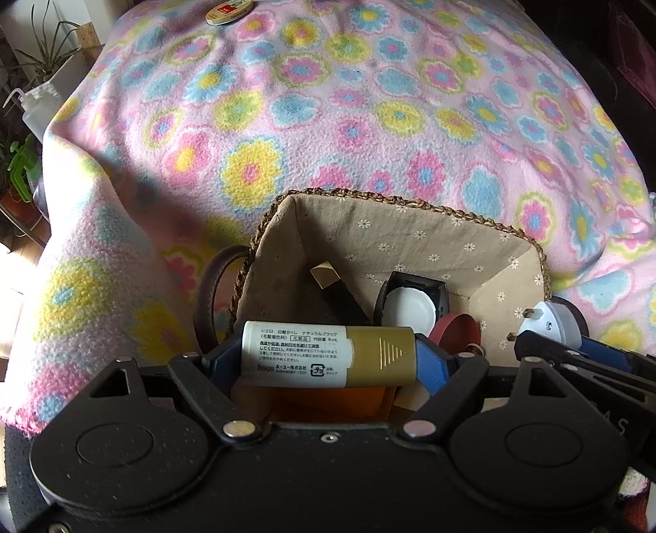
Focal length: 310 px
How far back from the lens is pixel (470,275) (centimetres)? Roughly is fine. 26 centimetres.
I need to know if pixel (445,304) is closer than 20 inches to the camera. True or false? True.
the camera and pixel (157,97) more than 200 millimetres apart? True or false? True.
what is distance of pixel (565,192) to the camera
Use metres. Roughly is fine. 0.24 metres.
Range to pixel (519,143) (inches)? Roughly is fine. 11 inches.
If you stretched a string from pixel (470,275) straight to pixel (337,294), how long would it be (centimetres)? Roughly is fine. 13 centimetres.
